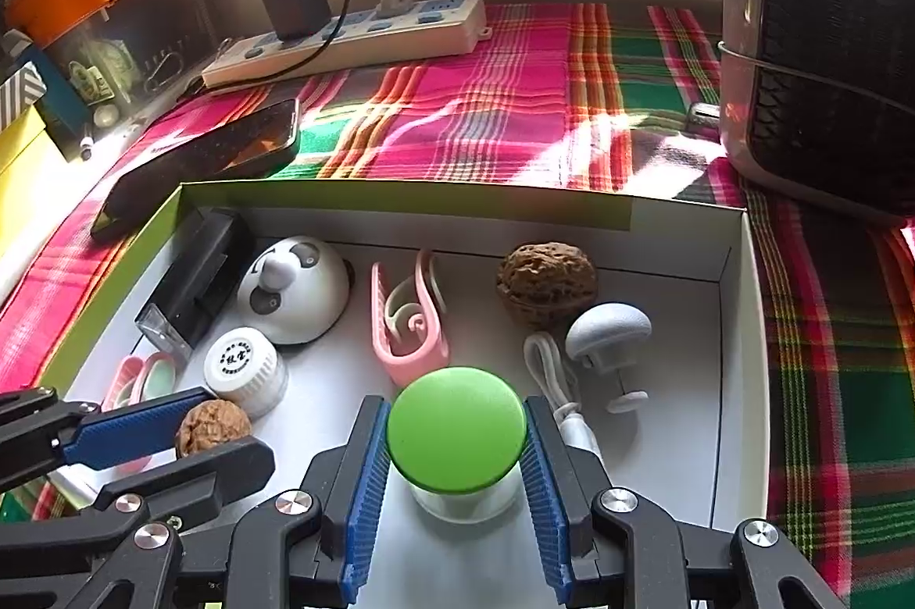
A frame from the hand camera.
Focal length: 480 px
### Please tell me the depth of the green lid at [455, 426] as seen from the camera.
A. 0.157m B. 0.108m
B. 0.108m

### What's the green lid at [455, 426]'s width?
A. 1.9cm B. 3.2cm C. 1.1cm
B. 3.2cm

